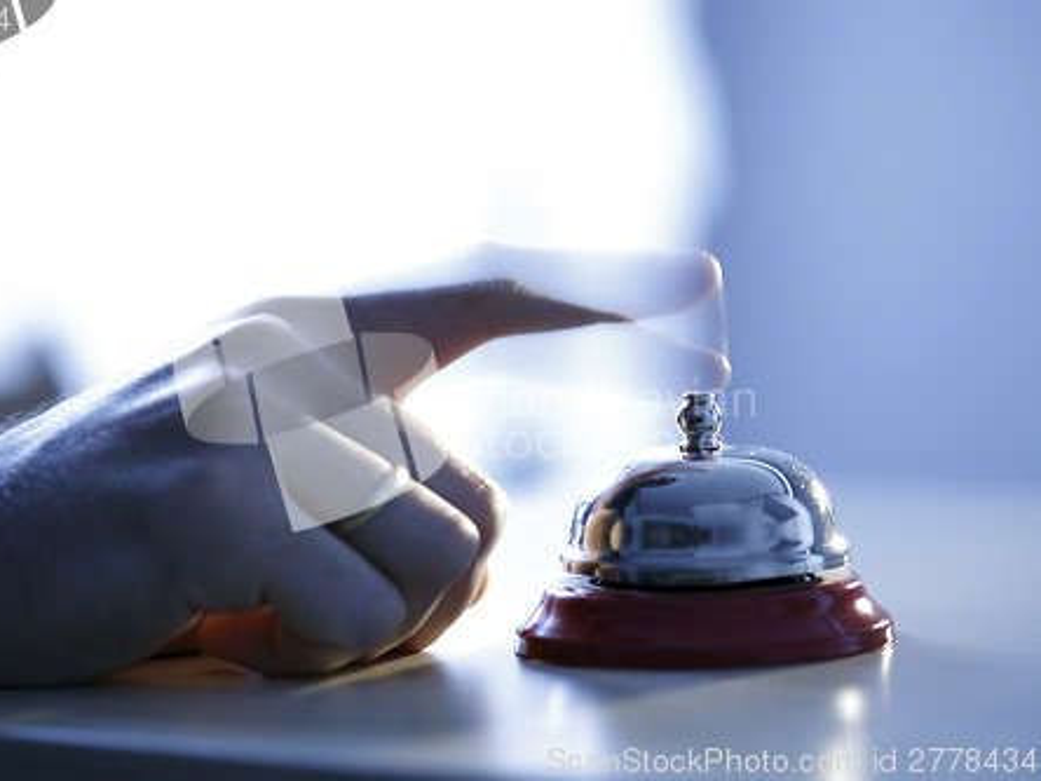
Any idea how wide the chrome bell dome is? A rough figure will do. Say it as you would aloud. Six centimetres
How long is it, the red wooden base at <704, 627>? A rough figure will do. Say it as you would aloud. Eight centimetres
